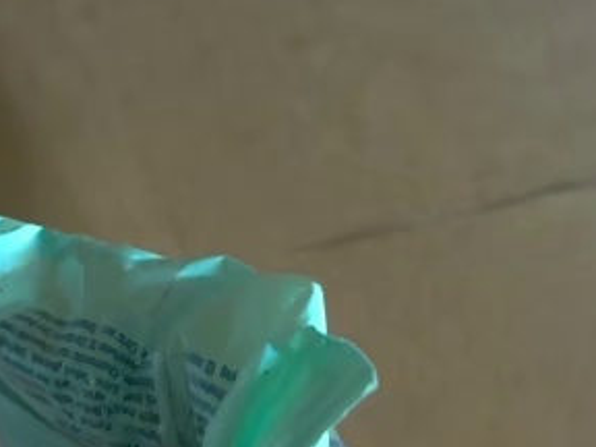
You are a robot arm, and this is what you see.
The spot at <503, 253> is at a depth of 229 mm.
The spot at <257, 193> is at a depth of 233 mm.
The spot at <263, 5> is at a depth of 198 mm.
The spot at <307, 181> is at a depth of 227 mm.
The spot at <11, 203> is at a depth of 255 mm.
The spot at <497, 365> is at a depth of 256 mm.
